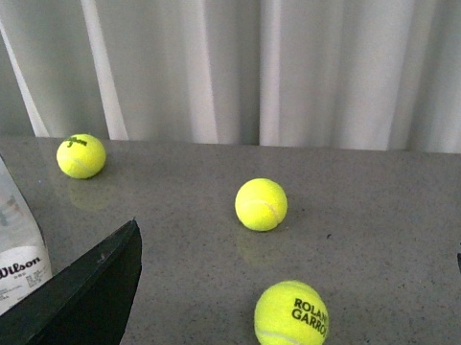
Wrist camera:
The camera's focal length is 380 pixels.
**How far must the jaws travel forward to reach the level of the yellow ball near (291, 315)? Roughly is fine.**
5 in

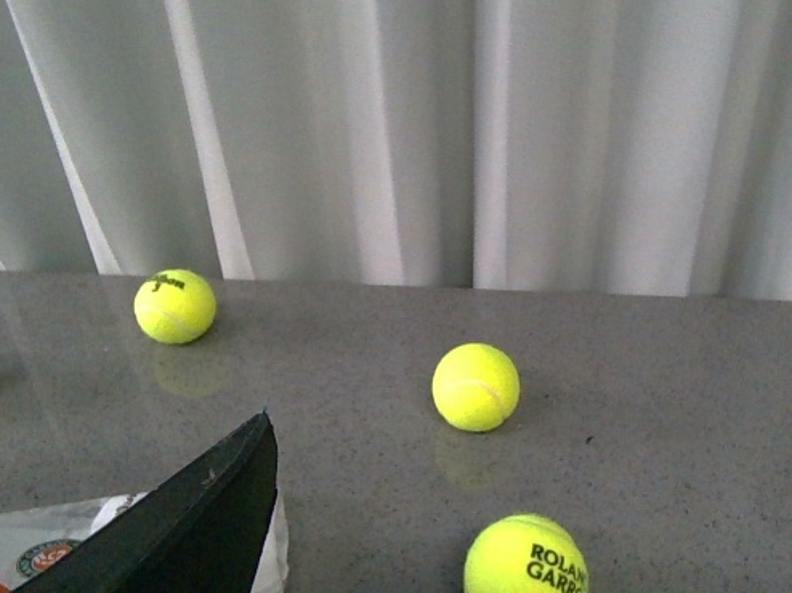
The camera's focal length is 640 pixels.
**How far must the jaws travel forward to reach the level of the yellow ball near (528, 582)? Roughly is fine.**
5 in

